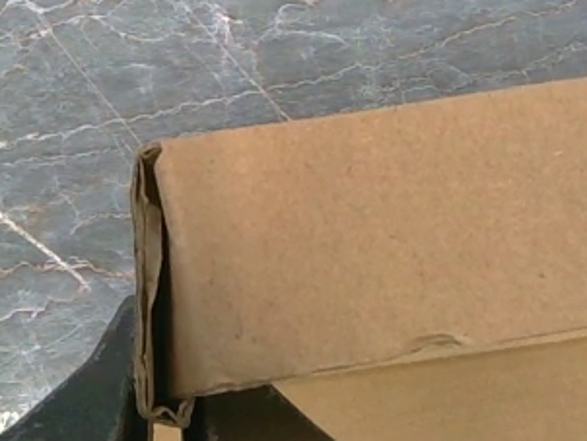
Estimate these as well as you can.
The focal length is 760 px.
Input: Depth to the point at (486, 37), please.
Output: 24.4 cm
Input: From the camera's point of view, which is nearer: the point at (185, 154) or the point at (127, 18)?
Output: the point at (185, 154)
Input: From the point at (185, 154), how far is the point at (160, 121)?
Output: 14.0 cm
